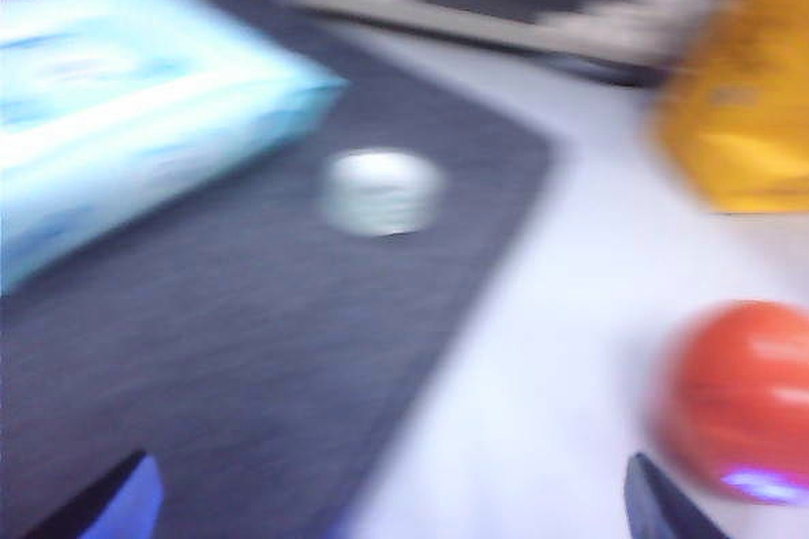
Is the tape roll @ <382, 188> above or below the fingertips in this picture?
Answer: In the picture, the tape roll @ <382, 188> is above the fingertips.
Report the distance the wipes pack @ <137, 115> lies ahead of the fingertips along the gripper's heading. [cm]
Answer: The wipes pack @ <137, 115>: 16.1 cm.
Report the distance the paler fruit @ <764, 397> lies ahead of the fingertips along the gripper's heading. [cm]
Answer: The paler fruit @ <764, 397>: 9.3 cm.
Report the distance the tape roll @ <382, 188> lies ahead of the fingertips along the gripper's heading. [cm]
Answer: The tape roll @ <382, 188>: 18.6 cm.
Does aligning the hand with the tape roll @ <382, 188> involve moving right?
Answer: no
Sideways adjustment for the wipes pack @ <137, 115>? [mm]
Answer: Something like 111 mm left.
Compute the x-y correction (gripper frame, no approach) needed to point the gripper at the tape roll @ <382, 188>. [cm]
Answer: To line the gripper up with the tape roll @ <382, 188> in its own frame, it should move 2.2 cm left and 4.7 cm down.
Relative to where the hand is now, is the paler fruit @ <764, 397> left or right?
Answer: Right, no doubt.
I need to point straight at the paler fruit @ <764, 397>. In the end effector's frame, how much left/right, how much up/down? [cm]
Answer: Move the gripper 11.7 cm right and 8.0 cm down.
